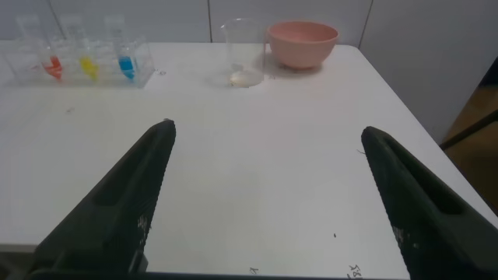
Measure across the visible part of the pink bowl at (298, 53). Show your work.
Physical size ≈ 12.6 cm
Edges: (270, 45), (334, 45)
Size in the image = 334 - 270 = 64 px
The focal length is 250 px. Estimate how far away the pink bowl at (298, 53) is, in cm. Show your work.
Distance = focal length * physical size / size in the image = 250 * 12.6 / 64 = 49.2 cm
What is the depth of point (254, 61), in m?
0.472
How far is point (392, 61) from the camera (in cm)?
71.4
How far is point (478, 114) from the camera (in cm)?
174.6
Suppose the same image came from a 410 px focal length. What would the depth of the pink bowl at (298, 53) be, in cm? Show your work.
Distance = focal length * physical size / size in the image = 410 * 12.6 / 64 = 80.7 cm
